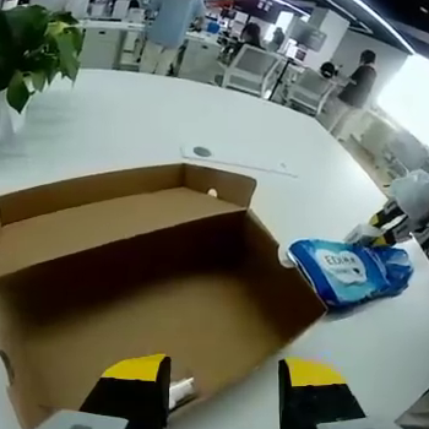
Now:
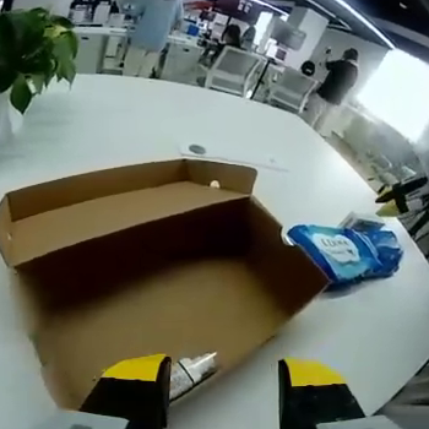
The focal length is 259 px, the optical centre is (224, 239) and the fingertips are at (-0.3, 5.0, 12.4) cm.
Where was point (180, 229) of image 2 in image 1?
[172, 242]
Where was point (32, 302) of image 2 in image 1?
[8, 316]
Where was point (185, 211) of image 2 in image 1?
[176, 224]
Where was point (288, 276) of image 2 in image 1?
[285, 299]
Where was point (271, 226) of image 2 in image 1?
[268, 244]
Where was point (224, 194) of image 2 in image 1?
[221, 205]
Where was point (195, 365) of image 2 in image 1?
[172, 389]
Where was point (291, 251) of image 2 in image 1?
[288, 274]
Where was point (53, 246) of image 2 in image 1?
[30, 261]
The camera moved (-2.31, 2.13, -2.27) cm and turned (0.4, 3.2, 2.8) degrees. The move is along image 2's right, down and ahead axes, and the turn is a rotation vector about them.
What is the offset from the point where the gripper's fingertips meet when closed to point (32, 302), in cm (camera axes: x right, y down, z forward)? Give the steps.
In image 1: (8, 316)
Lens distortion: too large to triangulate
Estimated depth ≈ 17.6 cm
Right of the camera ≈ -16.9 cm
Down from the camera ≈ 5.5 cm
From the fingertips = (right, down, depth) − fingertips = (-16.9, 5.5, 17.6) − (-0.3, 5.0, 12.4) = (-16.6, 0.5, 5.2) cm
If I closed now, would that point be between the fingertips? no
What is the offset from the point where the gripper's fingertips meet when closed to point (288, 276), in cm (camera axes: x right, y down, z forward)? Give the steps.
In image 1: (285, 299)
Lens distortion: small
With the camera's turn undone = (285, 299) rotated by (-0.4, -3.2, -2.8) degrees = (273, 298)
Shift in y = 298 − 276 = 22 px
Pixels from centre = 298 − 239 = 59 px
Depth = (focal length × move down − pixels from centre × move ahead) / shift = (259 × 2.13 − 59 × (-2.27)) / 22 = (551.67 − (-133.93)) / 22 = 685.6 / 22 = 31.2 cm
Right of the camera ≈ 7.9 cm
Down from the camera ≈ 4.6 cm
From the fingertips = (right, down, depth) − fingertips = (7.9, 4.6, 31.2) − (-0.3, 5.0, 12.4) = (8.2, -0.4, 18.8) cm
If I closed now, would that point be between the fingertips? no
